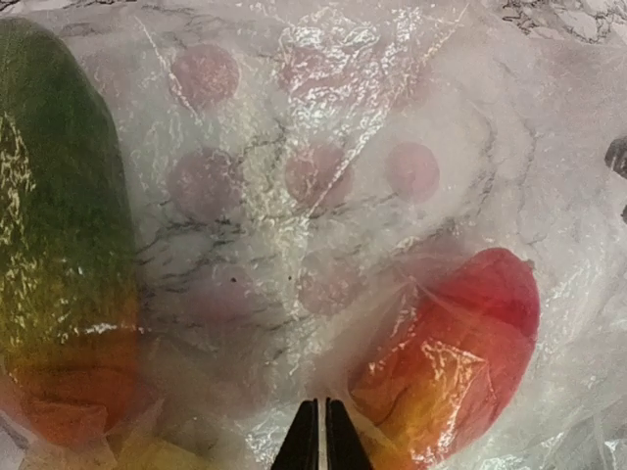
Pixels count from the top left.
The surface at column 195, row 434 sits 114 mm from the camera.
From the surface at column 245, row 33 to the surface at column 122, row 208 it is 79 mm.
The distance between the lens and the surface at column 359, row 291 is 128 mm.
The surface at column 310, row 106 sits 118 mm from the camera.
Measured from the camera, the closer of the surface at column 561, row 391 and the surface at column 122, row 208 is the surface at column 122, row 208.
From the viewpoint of this photo, the surface at column 179, row 30 is 102 mm away.
From where the picture was taken, the surface at column 245, row 33 is about 109 mm away.
